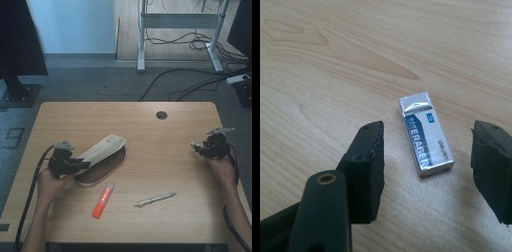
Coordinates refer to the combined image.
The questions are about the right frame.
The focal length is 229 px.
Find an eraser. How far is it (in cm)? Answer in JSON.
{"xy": [426, 132], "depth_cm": 11.7}
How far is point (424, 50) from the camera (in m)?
0.158
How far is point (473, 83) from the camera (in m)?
0.144
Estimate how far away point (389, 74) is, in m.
0.148
